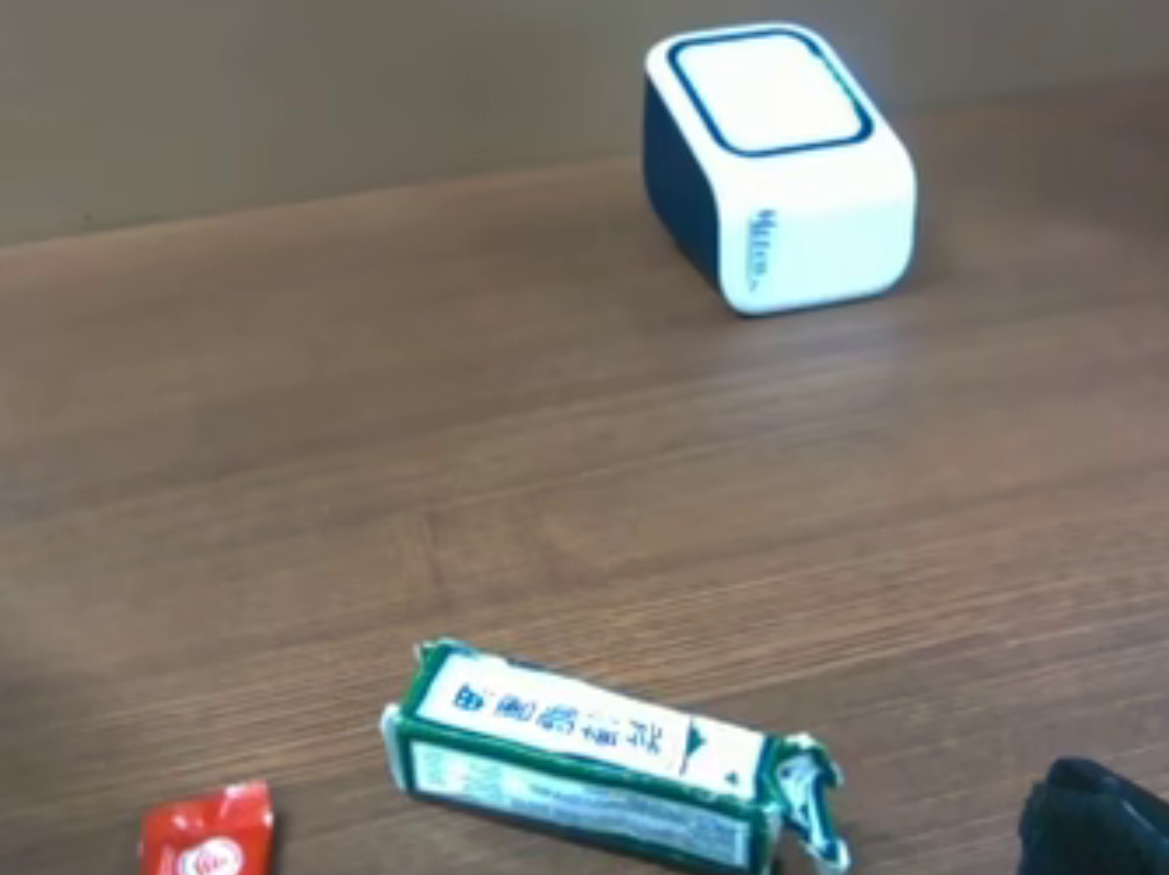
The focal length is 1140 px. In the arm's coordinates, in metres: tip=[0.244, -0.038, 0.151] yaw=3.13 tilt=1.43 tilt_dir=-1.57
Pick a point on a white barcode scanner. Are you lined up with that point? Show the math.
White barcode scanner: at (778, 176)
Where the gripper would land, going straight down: below the image
Offset right in the image ≈ 0.126 m
Offset up in the image ≈ 0.376 m
Image right, in the arm's axes = (cos(yaw), sin(yaw)) = (cos(3.13), sin(3.13)) = (-1.000, 0.012)
Image up, in the arm's axes = (-sin(yaw), cos(yaw)) = (-0.012, -1.000)
Move = offset right × image right + offset up × image up = 0.126 × (-1.000, 0.012) + 0.376 × (-0.012, -1.000) = (-0.131, -0.374) m
Goal = tip + move = (0.244, -0.038) + (-0.131, -0.374) = (0.113, -0.412) m
Length of the move = √((-0.131)² + (-0.374)²) = 0.396 m
Lined up (within 0.02 m)? 0.396 ≥ 0.02, so no
